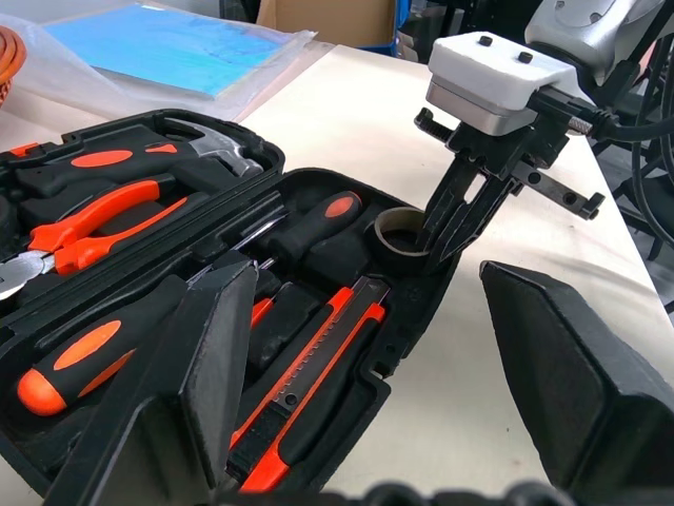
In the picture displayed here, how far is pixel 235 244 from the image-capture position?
0.245 m

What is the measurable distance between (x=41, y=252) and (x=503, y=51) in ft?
0.774

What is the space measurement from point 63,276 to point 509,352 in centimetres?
19.9

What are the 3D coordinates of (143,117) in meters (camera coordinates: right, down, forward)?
(-0.148, -0.107, 0.317)

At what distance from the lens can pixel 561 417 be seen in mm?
67

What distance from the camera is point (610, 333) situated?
2.59 inches

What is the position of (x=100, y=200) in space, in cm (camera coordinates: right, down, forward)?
(-13.5, -3.2, 23.7)

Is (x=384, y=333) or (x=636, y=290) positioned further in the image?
(x=636, y=290)

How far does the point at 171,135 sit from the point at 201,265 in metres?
0.161

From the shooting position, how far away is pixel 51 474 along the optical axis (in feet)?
0.455

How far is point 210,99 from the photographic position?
16.84 inches

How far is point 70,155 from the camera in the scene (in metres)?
0.269

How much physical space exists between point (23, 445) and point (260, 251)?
0.139m

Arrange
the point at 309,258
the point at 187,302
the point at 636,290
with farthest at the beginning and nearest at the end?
the point at 636,290 → the point at 309,258 → the point at 187,302

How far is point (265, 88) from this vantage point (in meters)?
0.478

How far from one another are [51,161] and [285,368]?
20.6 centimetres

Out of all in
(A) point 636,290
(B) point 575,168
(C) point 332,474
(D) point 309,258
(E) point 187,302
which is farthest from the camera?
(B) point 575,168

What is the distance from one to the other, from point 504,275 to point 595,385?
34mm

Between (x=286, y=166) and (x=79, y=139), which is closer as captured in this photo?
(x=79, y=139)

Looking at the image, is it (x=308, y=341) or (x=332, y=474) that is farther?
(x=308, y=341)

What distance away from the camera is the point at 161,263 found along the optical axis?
21.4 cm

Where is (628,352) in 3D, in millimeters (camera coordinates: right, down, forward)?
(45, 15, 62)

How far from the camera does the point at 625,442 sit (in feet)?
0.193
